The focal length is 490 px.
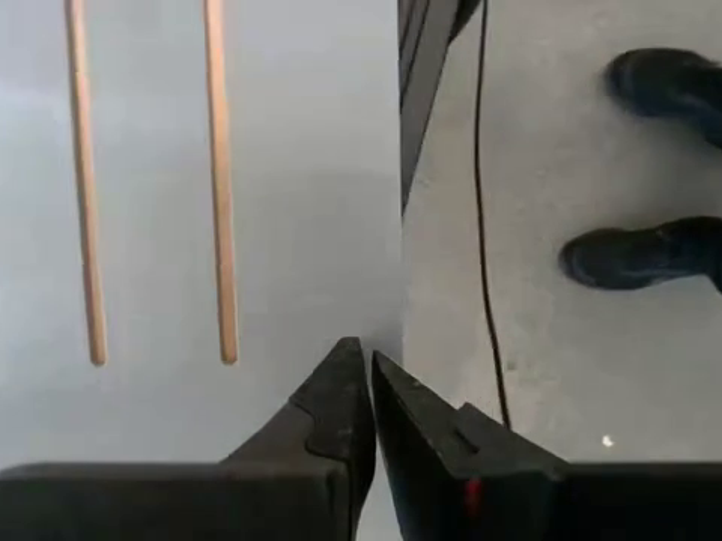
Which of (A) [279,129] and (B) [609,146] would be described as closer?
(A) [279,129]

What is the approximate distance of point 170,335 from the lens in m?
0.123

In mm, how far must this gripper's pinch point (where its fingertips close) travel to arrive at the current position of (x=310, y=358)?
19

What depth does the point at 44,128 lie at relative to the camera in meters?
0.116

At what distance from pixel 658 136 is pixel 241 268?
2.982 ft

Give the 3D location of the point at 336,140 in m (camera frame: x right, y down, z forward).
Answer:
(-0.006, -0.031, 0.117)

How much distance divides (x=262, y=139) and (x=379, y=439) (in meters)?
0.074

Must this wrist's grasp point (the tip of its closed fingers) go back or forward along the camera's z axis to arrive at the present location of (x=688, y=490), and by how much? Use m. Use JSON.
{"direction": "back", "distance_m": 0.073}

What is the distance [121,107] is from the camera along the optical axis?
11.6 centimetres

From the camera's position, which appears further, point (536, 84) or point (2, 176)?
point (536, 84)

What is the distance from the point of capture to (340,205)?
119 mm

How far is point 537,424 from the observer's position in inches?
34.06

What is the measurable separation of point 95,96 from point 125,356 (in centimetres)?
6.7

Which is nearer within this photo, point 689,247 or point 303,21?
point 303,21

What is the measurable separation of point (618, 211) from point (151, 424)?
87.7 centimetres

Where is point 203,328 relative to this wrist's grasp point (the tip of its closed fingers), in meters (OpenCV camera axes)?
(-0.041, -0.005, 0.013)

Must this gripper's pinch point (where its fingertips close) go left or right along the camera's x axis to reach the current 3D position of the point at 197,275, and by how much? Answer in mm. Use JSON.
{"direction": "left", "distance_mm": 42}

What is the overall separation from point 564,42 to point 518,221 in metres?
0.299

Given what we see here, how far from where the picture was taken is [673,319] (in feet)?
2.830

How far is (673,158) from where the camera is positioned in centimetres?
84.2

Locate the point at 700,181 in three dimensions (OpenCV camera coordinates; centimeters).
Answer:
(55.3, -14.6, 84.7)

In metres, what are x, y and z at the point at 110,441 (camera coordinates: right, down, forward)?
(-0.068, 0.046, 0.125)

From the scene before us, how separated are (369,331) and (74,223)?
81 millimetres

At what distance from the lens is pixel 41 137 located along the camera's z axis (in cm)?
11.7

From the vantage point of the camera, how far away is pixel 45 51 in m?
0.114
